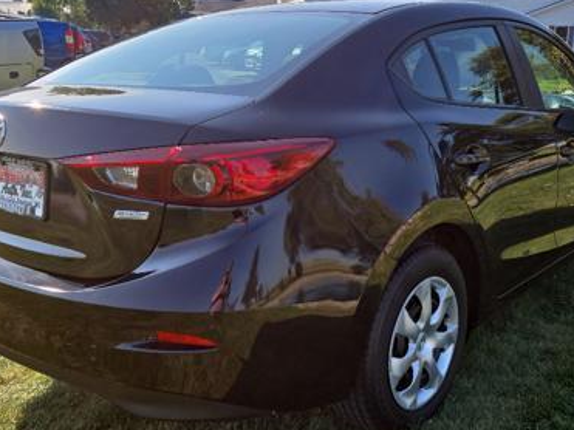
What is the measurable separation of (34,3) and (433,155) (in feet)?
239

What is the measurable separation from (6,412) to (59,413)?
0.78 feet

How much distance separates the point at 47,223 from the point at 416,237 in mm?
1200

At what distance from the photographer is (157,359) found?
191cm

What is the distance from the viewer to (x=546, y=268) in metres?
3.37

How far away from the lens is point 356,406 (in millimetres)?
2300

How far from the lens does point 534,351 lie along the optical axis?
10.2 ft

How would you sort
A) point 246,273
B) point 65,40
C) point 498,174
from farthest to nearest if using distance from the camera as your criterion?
point 65,40 → point 498,174 → point 246,273

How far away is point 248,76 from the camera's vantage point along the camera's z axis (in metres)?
2.35

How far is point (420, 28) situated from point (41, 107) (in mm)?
1432

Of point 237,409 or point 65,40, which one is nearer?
point 237,409

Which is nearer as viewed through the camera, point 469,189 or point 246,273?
point 246,273

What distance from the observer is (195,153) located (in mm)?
1882

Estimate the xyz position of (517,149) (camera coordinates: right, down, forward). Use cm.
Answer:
(101, -29, 285)

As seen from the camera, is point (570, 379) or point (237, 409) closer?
point (237, 409)

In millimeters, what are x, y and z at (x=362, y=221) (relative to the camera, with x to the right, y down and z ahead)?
(242, 22, 2108)

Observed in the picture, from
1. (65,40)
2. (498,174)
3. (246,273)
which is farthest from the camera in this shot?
(65,40)

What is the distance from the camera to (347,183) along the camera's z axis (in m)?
2.08

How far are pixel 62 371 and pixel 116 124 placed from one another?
0.78 meters

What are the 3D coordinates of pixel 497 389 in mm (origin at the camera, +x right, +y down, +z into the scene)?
(911, 755, 2789)

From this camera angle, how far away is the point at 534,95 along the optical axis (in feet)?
10.4

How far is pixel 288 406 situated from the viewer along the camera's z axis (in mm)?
2075

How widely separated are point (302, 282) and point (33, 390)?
166 centimetres
